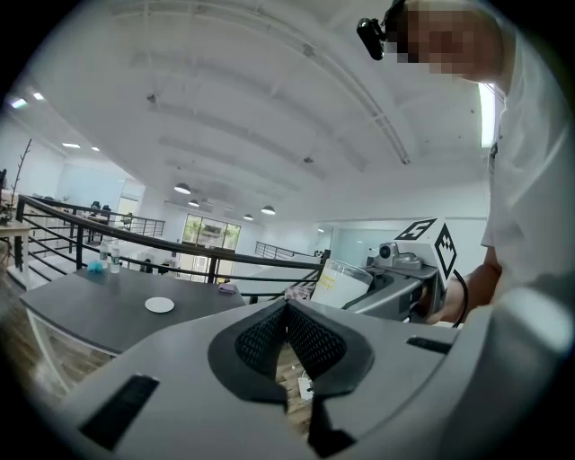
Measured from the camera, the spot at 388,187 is 9.1 feet away.
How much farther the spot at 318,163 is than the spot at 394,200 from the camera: 4.1 feet.
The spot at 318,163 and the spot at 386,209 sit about 7.8 feet from each other.
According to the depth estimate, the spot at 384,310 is 0.3 feet from the camera.
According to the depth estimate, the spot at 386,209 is 9.0 feet from the camera.
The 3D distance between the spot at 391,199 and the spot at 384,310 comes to 11.7 feet.
